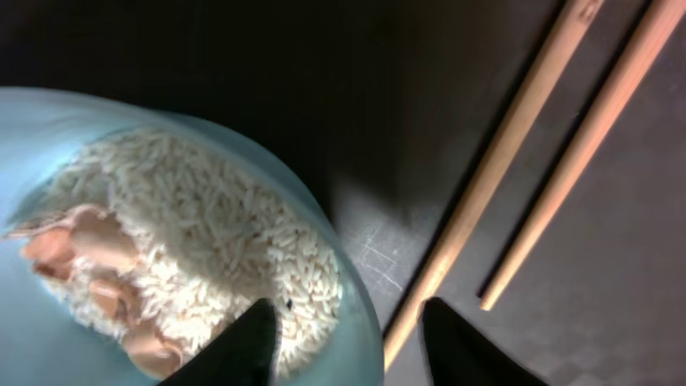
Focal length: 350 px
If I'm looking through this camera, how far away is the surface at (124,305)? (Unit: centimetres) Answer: 10.7
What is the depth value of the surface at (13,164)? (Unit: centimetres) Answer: 9.0
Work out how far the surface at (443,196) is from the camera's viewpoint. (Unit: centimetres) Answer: 11.1
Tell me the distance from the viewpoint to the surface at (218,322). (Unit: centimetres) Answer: 10.9
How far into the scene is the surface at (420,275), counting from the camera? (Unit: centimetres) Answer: 12.2
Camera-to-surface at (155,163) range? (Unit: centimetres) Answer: 9.4
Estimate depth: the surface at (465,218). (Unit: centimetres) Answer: 11.4
